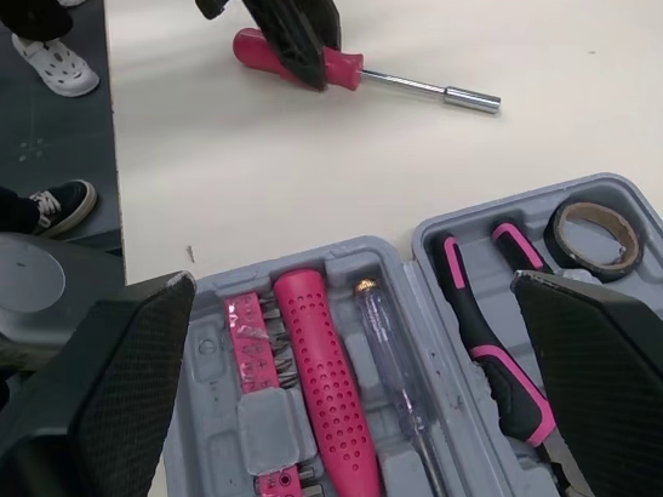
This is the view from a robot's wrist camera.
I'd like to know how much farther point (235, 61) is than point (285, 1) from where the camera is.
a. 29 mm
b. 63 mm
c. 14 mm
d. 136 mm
b
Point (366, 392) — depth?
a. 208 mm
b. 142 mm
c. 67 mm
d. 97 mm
a
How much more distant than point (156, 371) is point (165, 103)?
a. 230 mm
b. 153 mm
a
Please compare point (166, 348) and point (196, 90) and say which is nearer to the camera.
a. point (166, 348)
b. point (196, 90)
a
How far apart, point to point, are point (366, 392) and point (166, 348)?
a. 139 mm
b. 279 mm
a
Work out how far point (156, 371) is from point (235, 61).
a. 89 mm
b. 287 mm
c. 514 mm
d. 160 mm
b
